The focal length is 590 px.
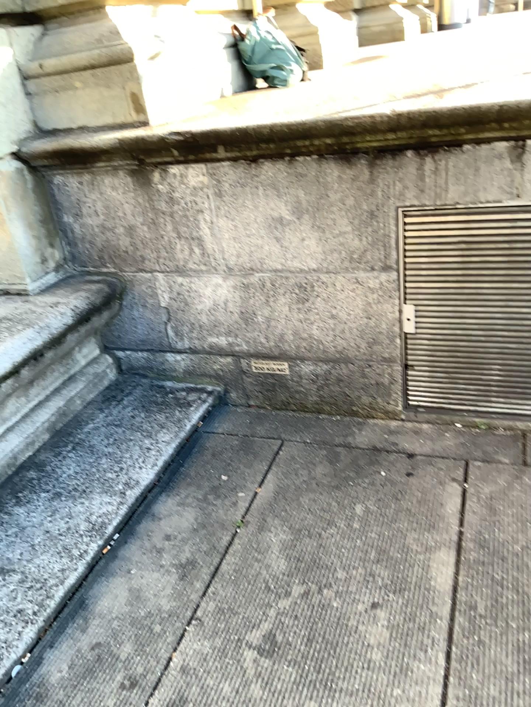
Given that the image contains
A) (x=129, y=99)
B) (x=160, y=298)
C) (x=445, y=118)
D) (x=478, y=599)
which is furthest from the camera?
(x=160, y=298)

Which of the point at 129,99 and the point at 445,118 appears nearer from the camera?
the point at 445,118

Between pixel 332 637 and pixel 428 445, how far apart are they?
3.19 feet

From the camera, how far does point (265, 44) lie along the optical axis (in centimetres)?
298

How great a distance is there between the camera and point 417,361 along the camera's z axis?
2.37m

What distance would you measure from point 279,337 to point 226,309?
10.5 inches

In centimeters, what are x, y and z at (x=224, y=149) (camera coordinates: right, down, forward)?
(-15, -73, 218)

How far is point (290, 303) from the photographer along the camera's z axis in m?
2.46

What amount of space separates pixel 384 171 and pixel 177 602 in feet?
5.26

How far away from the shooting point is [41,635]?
1722mm

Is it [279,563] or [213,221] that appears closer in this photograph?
[279,563]

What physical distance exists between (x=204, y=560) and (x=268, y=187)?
1387 millimetres

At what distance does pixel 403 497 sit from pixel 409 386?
0.50 m

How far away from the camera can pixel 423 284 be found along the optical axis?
2.21m

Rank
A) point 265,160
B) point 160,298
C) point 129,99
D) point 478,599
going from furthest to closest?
point 160,298
point 129,99
point 265,160
point 478,599

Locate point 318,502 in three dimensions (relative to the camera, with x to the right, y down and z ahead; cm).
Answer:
(20, 59, 218)

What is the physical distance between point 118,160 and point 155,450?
1.20 meters

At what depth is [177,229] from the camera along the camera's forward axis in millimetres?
2494

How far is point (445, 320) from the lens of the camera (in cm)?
224

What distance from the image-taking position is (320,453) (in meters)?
2.45

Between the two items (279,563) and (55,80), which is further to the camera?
(55,80)

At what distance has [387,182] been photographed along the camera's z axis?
2070 mm

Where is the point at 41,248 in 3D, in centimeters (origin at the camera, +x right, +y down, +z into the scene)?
(-97, -42, 254)
